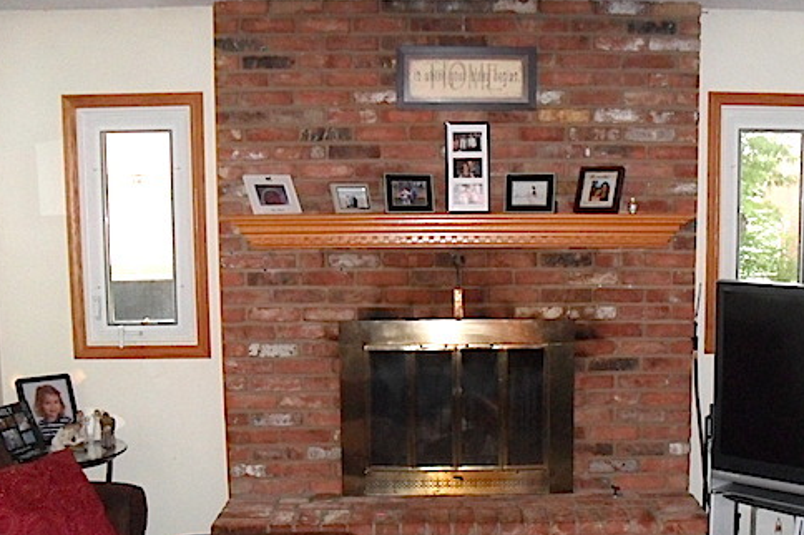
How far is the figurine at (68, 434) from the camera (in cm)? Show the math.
Opposite edges: (50, 449), (86, 423)
Physical size ≈ 17.1 cm
Apparent size = √((86 - 50)² + (449 - 423)²) = 44 px
Focal length ≈ 1080 px
Depth = focal length × physical size / apparent size = 1080 × 17.1 / 44 = 419.7 cm
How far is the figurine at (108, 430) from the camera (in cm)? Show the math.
Opposite edges: (106, 411), (106, 449)
Physical size ≈ 15.2 cm
Apparent size = 449 - 411 = 38 px
Depth = focal length × physical size / apparent size = 1080 × 15.2 / 38 = 432.0 cm
